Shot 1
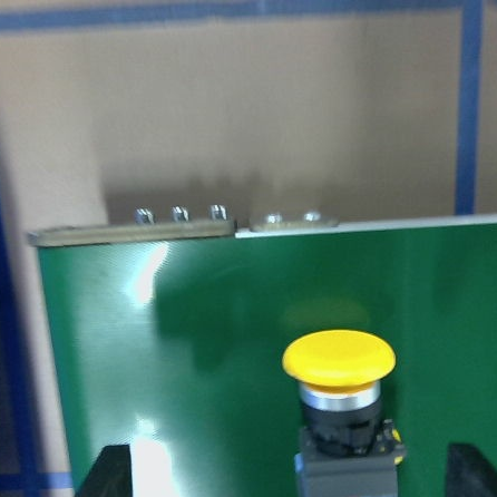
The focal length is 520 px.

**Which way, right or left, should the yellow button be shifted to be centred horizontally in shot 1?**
left

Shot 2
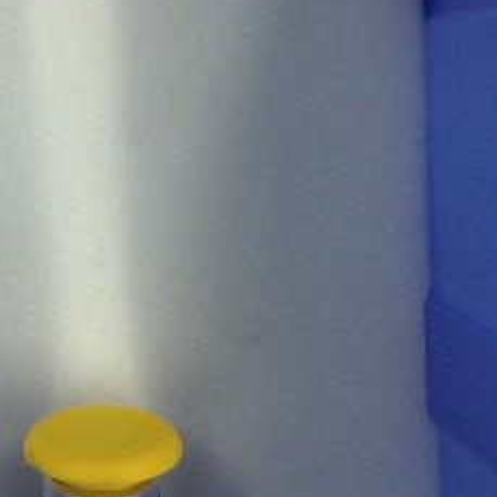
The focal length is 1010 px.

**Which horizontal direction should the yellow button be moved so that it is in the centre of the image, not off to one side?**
right

